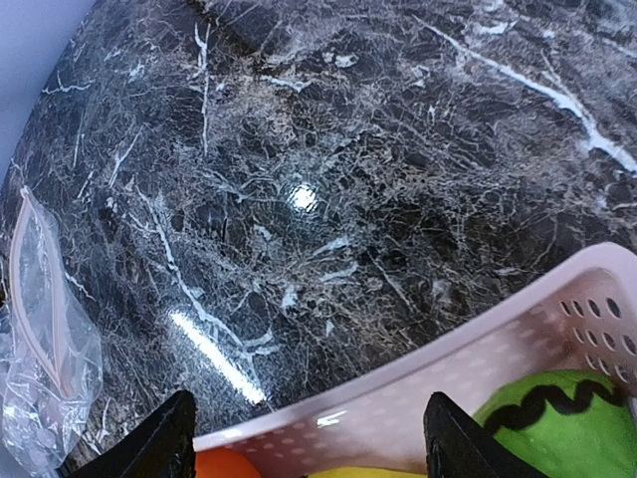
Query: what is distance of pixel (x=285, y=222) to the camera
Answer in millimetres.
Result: 213 millimetres
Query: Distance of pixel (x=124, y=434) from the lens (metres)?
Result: 0.251 metres
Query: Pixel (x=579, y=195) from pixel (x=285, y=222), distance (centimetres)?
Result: 17.5 centimetres
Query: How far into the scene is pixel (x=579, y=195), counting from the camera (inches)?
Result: 5.6 inches
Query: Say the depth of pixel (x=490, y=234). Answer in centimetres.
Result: 16.2 centimetres
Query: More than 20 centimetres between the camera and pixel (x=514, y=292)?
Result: no
